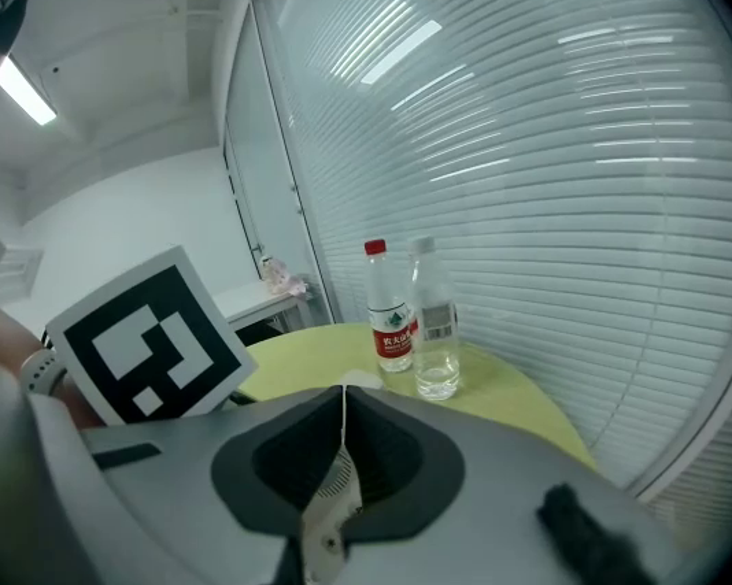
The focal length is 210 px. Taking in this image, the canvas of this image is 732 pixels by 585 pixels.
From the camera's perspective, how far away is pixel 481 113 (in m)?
0.242

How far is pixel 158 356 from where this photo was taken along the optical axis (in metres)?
0.056

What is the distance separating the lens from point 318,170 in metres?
0.621

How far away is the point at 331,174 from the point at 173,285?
0.640 metres

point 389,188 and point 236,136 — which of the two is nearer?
point 389,188

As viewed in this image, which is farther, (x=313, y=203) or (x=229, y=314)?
(x=229, y=314)

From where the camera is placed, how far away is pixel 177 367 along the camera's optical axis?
6.0cm

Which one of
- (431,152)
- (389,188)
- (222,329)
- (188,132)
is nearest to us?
(222,329)

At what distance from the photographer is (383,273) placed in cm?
31.4

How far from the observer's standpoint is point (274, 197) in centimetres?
96.3

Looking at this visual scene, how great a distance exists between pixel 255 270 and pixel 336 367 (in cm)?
248.6

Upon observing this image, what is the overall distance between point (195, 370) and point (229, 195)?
2.891 m

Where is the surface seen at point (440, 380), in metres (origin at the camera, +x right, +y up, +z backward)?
(0.104, -0.120, -0.270)

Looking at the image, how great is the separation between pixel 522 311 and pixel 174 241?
299.8 cm

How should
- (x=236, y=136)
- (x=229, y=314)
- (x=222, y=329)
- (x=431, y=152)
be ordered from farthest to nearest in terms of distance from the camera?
1. (x=236, y=136)
2. (x=229, y=314)
3. (x=431, y=152)
4. (x=222, y=329)

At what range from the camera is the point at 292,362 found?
446 mm

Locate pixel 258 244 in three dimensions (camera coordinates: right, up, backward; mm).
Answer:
(-980, 440, -1705)

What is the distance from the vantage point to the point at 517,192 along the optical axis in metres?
0.266

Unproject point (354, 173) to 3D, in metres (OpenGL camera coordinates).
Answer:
(-0.026, 0.324, -0.512)

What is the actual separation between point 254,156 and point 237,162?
2.154ft

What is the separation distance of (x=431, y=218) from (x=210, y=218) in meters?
2.691

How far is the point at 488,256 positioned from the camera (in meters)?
0.345
